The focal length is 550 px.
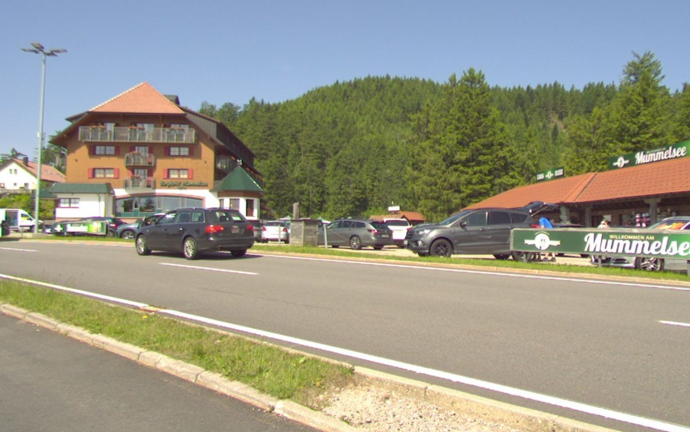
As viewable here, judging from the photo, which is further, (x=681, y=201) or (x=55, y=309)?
(x=681, y=201)

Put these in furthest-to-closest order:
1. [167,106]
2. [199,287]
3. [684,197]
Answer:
[167,106]
[684,197]
[199,287]

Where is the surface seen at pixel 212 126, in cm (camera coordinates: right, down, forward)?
(-1748, -1167, 7429)

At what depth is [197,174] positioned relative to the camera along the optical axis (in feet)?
239

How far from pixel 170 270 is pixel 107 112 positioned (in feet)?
214

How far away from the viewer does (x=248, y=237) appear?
589 inches

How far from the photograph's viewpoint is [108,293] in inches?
373

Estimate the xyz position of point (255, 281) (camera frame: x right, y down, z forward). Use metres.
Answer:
(-1.65, 1.19, 10.54)

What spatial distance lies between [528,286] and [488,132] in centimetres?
6292

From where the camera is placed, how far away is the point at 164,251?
16.6m

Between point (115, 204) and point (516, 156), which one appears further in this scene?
point (115, 204)

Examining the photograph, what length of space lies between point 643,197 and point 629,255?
76.0 ft

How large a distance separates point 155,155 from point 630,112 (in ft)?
195

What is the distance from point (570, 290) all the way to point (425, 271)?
379cm

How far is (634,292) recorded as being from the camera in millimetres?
8537

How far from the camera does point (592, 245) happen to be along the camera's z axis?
11.6m

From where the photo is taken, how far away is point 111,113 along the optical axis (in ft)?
233

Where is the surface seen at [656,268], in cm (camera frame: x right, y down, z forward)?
(676, 112, 1131)

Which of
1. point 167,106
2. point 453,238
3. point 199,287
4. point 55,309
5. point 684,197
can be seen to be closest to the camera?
point 55,309

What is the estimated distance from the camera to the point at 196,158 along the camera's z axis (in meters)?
73.1

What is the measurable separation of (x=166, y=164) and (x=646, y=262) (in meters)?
68.3

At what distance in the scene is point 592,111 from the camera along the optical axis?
228 feet

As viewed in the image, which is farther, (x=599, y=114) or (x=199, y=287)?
(x=599, y=114)
